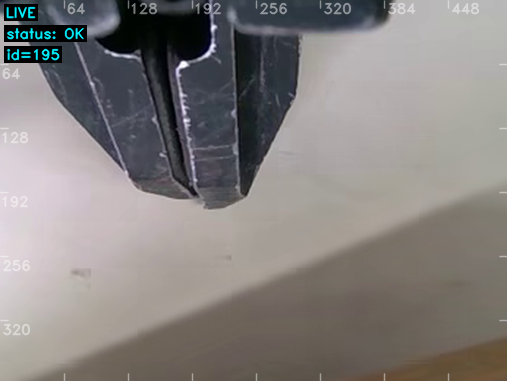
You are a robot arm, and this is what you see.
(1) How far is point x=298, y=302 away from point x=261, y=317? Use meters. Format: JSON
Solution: {"result_m": 0.008}
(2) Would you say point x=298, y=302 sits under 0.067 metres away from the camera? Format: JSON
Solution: {"result": false}
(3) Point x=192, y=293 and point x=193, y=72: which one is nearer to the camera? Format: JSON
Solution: {"result": "point x=193, y=72"}
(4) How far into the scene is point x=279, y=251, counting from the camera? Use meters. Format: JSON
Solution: {"result_m": 0.115}
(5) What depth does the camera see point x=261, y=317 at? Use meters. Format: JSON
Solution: {"result_m": 0.119}
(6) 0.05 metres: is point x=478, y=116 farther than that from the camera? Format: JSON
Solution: {"result": true}
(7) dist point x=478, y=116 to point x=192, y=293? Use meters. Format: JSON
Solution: {"result_m": 0.065}
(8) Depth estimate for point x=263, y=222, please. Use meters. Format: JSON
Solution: {"result_m": 0.114}
